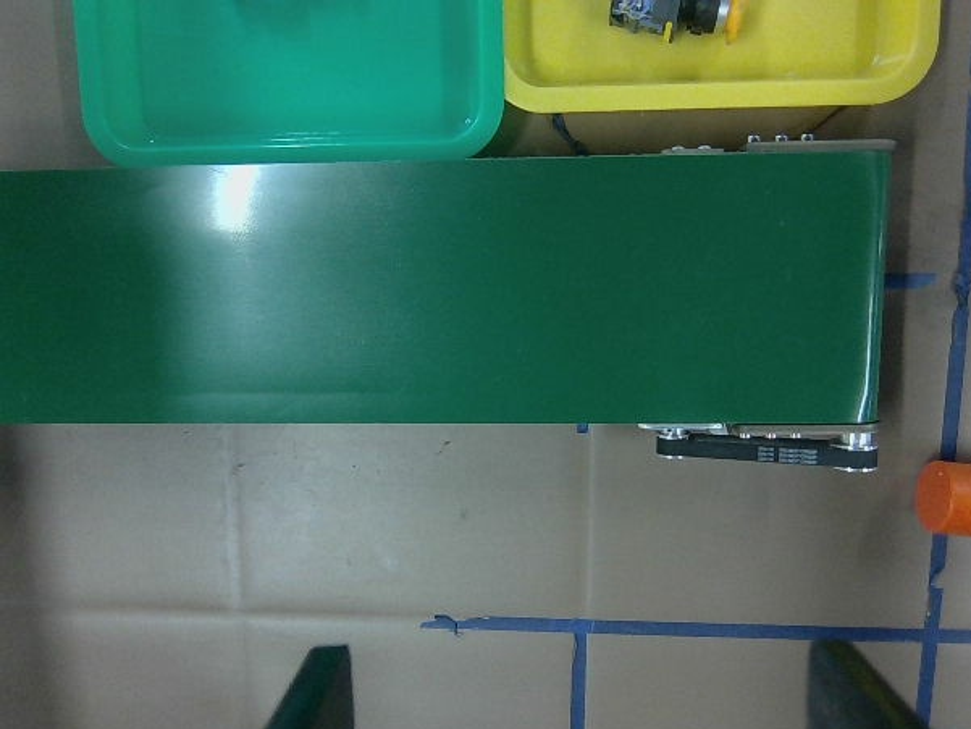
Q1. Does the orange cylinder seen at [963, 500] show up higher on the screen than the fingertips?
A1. Yes.

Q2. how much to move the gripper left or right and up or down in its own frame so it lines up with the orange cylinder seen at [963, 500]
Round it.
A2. It's 26 cm right and 4 cm down.

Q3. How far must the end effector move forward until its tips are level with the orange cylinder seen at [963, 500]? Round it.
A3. Close to 29 cm.

